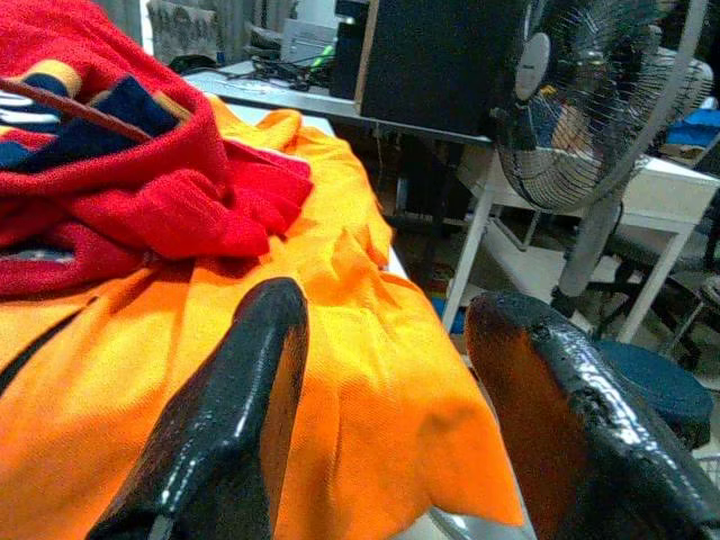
How distant is the surface at (240, 429) from the surface at (686, 177)?
[A] 322 mm
[B] 1257 mm
[C] 163 mm
[D] 636 mm
Answer:
B
Quick one: depth of the surface at (311, 440)?
[A] 170 mm
[B] 596 mm
[C] 258 mm
[D] 392 mm
Answer:
A
What's the range from the camera to the surface at (390, 482)?
[A] 99 mm
[B] 30 mm
[C] 55 mm
[D] 181 mm
Answer:
D
Depth estimate for the surface at (350, 313), please.
[A] 507 mm
[B] 340 mm
[C] 229 mm
Answer:
C
How far does the surface at (686, 177) lie from the point of view of this shot?
[A] 2116 mm
[B] 1031 mm
[C] 4346 mm
Answer:
B
Tell me the distance from the camera to the surface at (590, 52).
[A] 406 mm
[B] 704 mm
Answer:
B
Determine the distance from the surface at (601, 50) to the surface at (390, 482).
[A] 756 mm
[B] 399 mm
Answer:
A
